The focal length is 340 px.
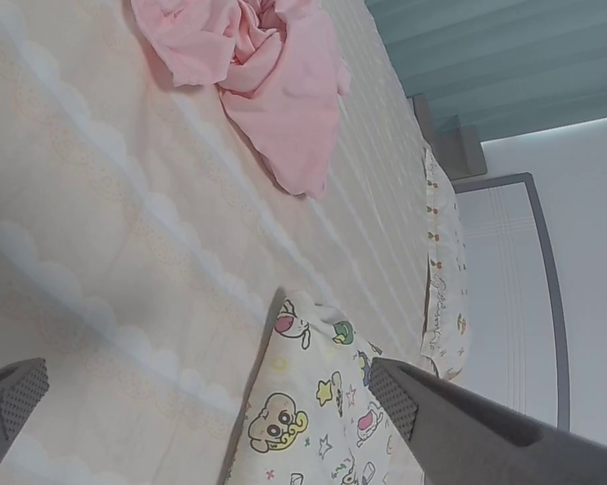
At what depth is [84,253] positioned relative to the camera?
5.92 inches

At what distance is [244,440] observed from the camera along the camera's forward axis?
0.227 m

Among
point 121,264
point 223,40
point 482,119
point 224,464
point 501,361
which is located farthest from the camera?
point 482,119

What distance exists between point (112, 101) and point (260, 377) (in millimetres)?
218

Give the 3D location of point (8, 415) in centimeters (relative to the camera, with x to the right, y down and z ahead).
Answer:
(-6.8, 4.7, 6.1)

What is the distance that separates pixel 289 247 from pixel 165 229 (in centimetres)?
15.2

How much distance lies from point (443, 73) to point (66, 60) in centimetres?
171.8

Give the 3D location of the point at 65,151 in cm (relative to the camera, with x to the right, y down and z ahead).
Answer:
(-11.9, -4.5, 14.2)

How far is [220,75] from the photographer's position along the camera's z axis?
0.214m

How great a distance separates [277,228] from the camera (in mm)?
320

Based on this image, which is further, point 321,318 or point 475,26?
point 475,26

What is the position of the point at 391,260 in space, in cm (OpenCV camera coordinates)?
(17.2, 3.6, 68.9)

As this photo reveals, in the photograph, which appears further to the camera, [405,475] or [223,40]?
[405,475]

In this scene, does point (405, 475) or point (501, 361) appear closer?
point (405, 475)

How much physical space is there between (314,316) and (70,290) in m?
0.203

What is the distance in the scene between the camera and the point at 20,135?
119mm

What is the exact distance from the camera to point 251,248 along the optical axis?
28.0cm

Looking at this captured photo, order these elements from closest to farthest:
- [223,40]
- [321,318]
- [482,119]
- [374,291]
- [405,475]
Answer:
[223,40]
[321,318]
[374,291]
[405,475]
[482,119]

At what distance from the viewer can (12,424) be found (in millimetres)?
62

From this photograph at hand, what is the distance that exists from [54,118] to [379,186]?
607 mm

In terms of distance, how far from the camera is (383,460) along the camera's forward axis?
403 mm

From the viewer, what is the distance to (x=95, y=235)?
0.156 metres

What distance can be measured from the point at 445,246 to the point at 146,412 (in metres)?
1.068
